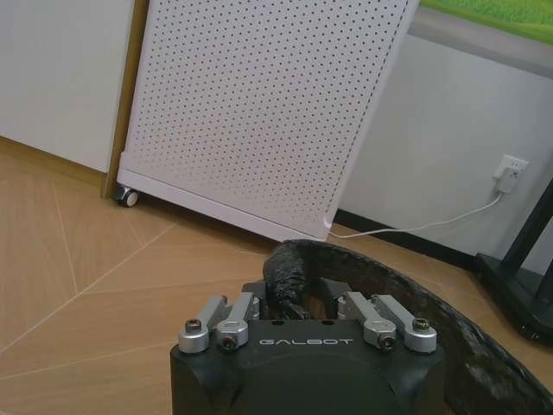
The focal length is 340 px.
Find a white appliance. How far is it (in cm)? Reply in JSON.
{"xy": [257, 92], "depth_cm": 76.5}
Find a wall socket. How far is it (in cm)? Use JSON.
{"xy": [510, 162], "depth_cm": 116.2}
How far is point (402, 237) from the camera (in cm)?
130.2
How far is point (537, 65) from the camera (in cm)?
107.3
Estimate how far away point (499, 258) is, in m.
1.229
